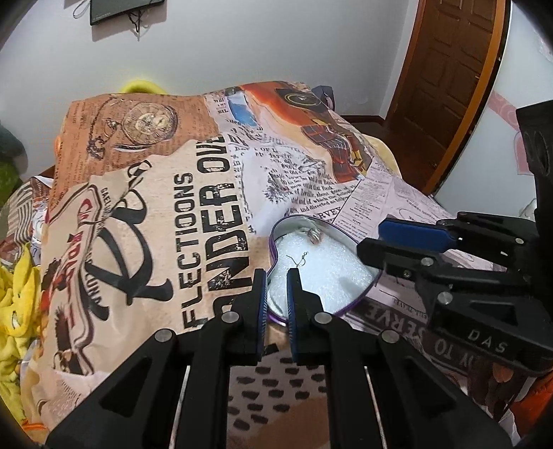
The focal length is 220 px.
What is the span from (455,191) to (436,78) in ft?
3.48

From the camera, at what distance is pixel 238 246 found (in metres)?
0.20

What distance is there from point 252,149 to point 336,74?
1.56 metres

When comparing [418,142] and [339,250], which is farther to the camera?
[418,142]

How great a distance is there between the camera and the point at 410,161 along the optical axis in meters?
1.55

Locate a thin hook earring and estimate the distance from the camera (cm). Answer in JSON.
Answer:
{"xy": [299, 258], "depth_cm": 19.0}

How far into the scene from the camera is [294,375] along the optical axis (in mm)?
137

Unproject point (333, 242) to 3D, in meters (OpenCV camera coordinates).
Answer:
(0.053, 0.017, 0.198)

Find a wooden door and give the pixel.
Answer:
(452,73)

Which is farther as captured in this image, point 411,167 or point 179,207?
point 411,167

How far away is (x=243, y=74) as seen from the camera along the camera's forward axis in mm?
1100

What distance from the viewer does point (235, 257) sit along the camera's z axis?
0.19 m

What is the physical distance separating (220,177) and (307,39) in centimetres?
142.0

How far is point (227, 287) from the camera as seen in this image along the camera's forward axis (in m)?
0.18

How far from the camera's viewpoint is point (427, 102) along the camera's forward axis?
1.30 meters

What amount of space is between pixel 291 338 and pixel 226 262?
12.1cm

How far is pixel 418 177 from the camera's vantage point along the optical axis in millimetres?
1412

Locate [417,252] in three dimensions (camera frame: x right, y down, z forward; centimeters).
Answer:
(7.7, 1.6, 10.1)

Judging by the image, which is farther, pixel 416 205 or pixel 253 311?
pixel 416 205

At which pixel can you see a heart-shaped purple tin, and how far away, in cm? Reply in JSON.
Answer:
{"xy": [325, 282], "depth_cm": 17.5}
